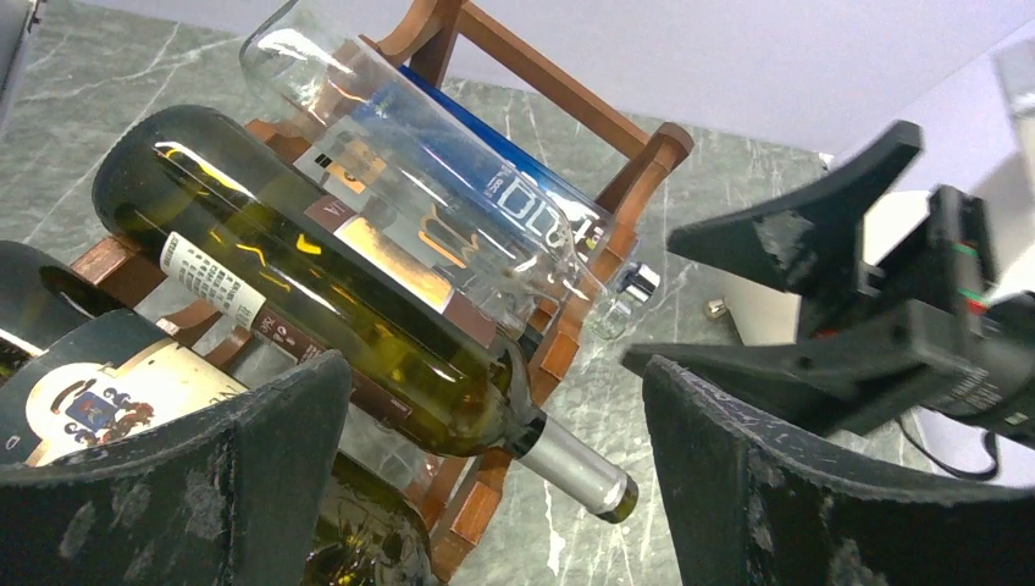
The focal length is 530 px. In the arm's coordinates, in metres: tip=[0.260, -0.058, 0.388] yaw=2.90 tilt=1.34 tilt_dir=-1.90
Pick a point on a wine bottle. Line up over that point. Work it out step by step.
Wine bottle: pixel (245, 232)
Going straight down, the gripper lands at: (421, 424)
Error right in the image ≈ -0.083 m
Error up in the image ≈ 0.066 m
Image right, in the arm's axes = (cos(yaw), sin(yaw)) = (cos(2.90), sin(2.90)) = (-0.971, 0.239)
Image up, in the arm's axes = (-sin(yaw), cos(yaw)) = (-0.239, -0.971)
Move = error right · image right + error up · image up = -0.083 · (-0.971, 0.239) + 0.066 · (-0.239, -0.971) = (0.065, -0.084) m
Target = tip + move = (0.260, -0.058) + (0.065, -0.084) = (0.325, -0.142) m
Length of the move = √(0.065² + (-0.084)²) = 0.106 m
Lined up before moving (within 0.02 m)? 0.106 ≥ 0.02, so no
